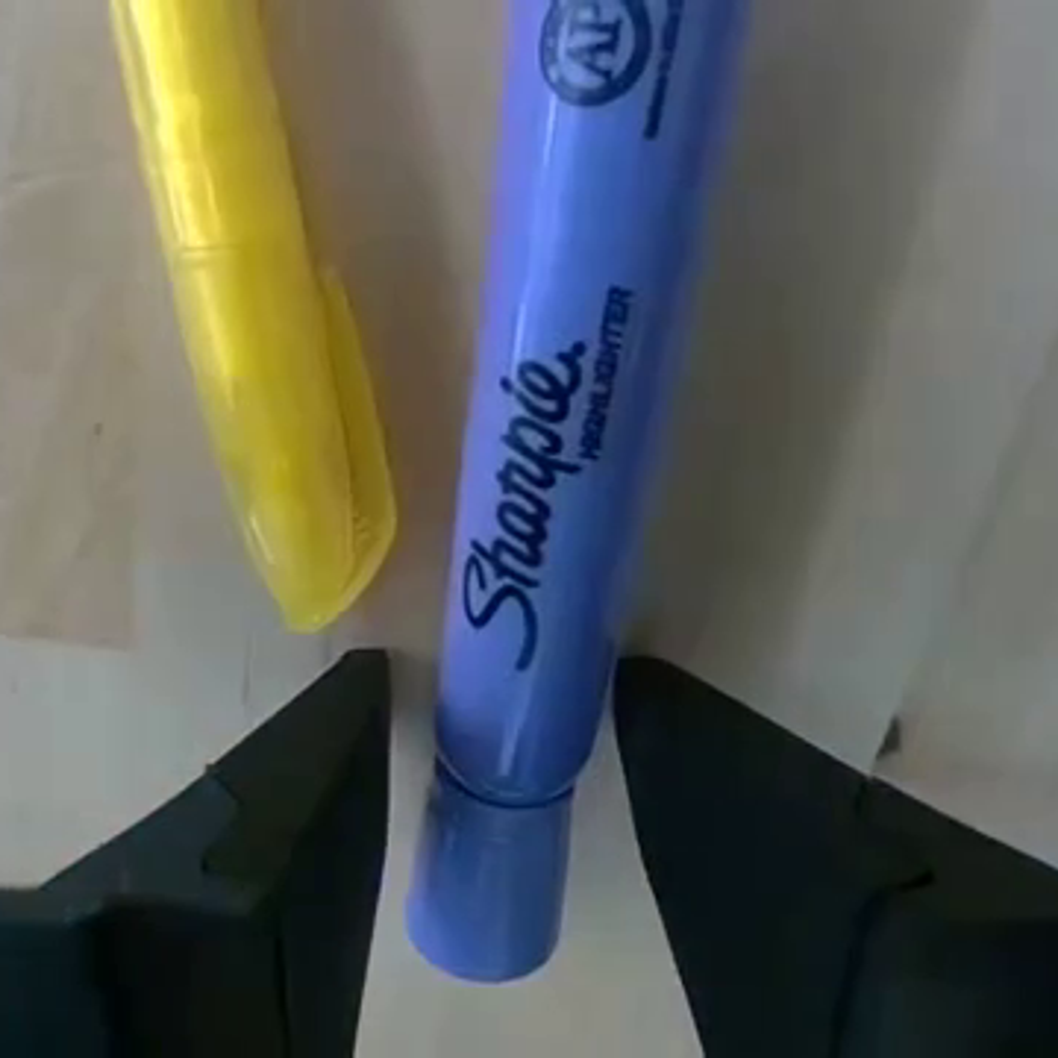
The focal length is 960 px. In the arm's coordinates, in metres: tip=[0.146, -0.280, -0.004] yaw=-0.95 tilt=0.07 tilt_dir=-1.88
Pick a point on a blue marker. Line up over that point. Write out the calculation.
Blue marker: pixel (542, 504)
Going straight down, the gripper lands at: (527, 705)
Offset right in the image ≈ -0.002 m
Offset up in the image ≈ 0.032 m
Image right, in the arm's axes = (cos(yaw), sin(yaw)) = (cos(-0.95), sin(-0.95)) = (0.582, -0.813)
Image up, in the arm's axes = (-sin(yaw), cos(yaw)) = (0.813, 0.582)
Move = offset right * image right + offset up * image up = -0.002 * (0.582, -0.813) + 0.032 * (0.813, 0.582) = (0.025, 0.020) m
Target = tip + move = (0.146, -0.280) + (0.025, 0.020) = (0.171, -0.260) m
Distance to move = sqrt(0.025^2 + 0.020^2) = 0.032 m
Lined up before the move (within 0.02 m)? 0.032 >= 0.02, so no
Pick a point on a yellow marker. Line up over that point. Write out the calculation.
Yellow marker: pixel (251, 295)
Going straight down, the gripper lands at: (527, 705)
Offset right in the image ≈ -0.026 m
Offset up in the image ≈ 0.048 m
Image right, in the arm's axes = (cos(yaw), sin(yaw)) = (cos(-0.95), sin(-0.95)) = (0.582, -0.813)
Image up, in the arm's axes = (-sin(yaw), cos(yaw)) = (0.813, 0.582)
Move = offset right * image right + offset up * image up = -0.026 * (0.582, -0.813) + 0.048 * (0.813, 0.582) = (0.024, 0.049) m
Target = tip + move = (0.146, -0.280) + (0.024, 0.049) = (0.170, -0.231) m
Distance to move = sqrt(0.024^2 + 0.049^2) = 0.055 m
Lined up before the move (within 0.02 m)? 0.055 >= 0.02, so no
